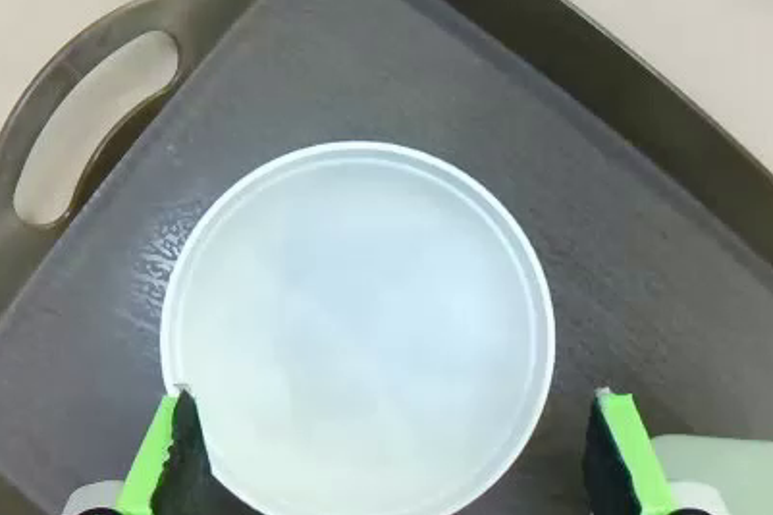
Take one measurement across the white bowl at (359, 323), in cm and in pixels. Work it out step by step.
Physical span ≈ 11.4 cm
Edge pixels: (265, 164), (454, 509)
Span in pixels = √((454 − 265)² + (509 − 164)²) = 393 px
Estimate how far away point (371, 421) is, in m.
0.222
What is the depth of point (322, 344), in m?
0.231
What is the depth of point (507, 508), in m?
0.244
